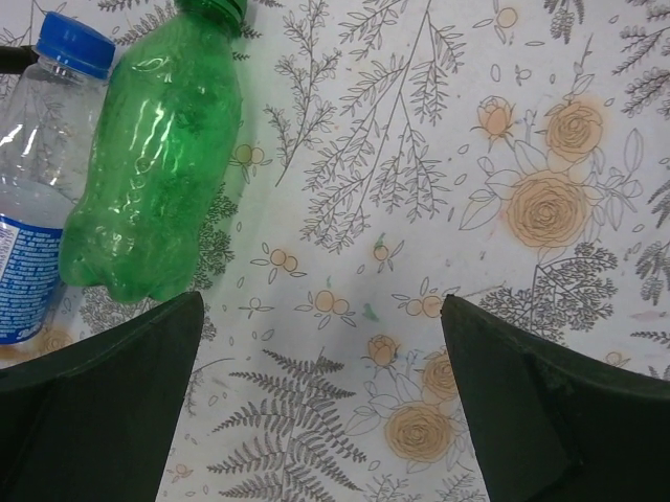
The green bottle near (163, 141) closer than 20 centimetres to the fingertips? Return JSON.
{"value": true}
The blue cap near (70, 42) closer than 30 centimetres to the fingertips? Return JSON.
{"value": true}
